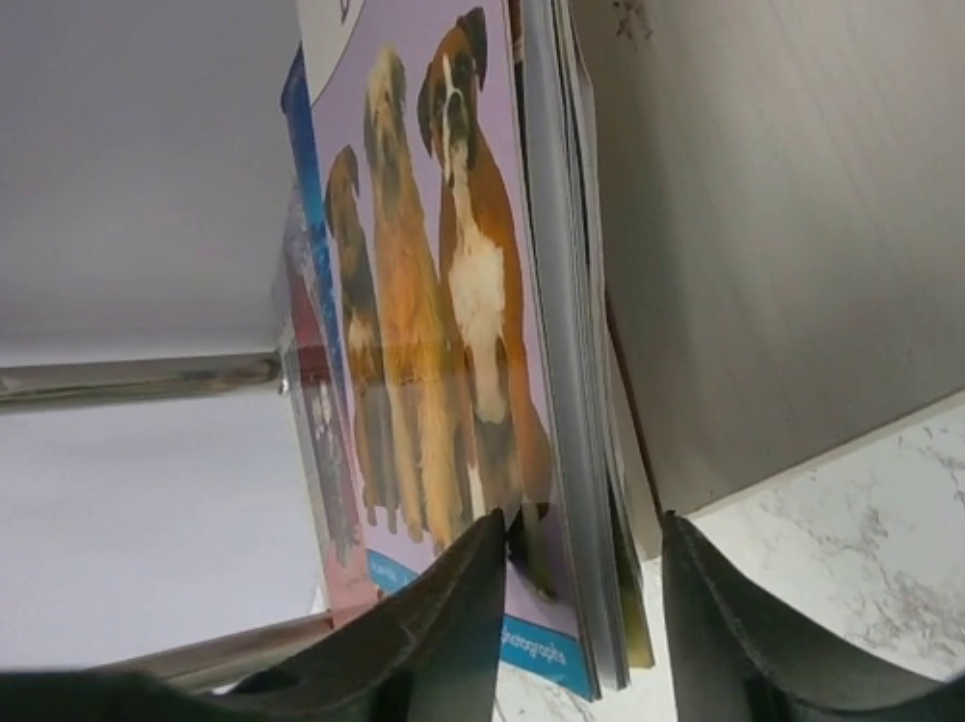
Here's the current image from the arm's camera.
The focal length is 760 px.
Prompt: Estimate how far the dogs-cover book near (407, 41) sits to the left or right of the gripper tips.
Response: 40 millimeters to the left

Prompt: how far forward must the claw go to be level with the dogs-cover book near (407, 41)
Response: ~98 millimeters

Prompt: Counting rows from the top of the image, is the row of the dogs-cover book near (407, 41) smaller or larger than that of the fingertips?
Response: smaller

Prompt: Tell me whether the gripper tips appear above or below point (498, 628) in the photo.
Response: above

